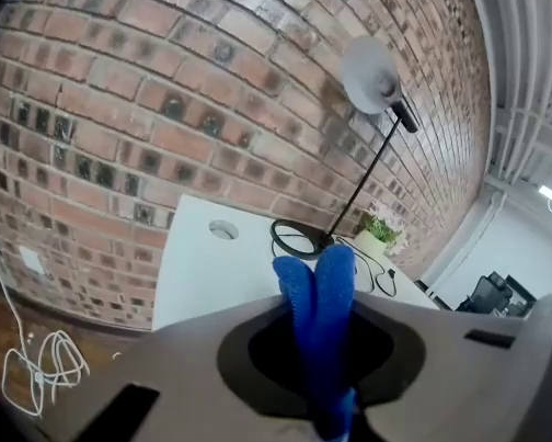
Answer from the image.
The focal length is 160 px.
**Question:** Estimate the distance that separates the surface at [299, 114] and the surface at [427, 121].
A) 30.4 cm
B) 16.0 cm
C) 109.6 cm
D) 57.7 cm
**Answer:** D) 57.7 cm

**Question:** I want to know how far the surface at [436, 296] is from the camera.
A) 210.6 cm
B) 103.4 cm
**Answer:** A) 210.6 cm

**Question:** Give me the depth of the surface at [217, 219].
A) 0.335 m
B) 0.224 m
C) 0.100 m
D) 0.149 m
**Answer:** A) 0.335 m

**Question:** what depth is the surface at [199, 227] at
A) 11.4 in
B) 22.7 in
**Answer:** A) 11.4 in

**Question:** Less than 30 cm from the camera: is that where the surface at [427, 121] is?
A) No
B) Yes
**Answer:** A) No

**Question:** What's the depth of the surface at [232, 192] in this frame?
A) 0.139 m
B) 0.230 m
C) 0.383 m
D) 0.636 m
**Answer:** C) 0.383 m

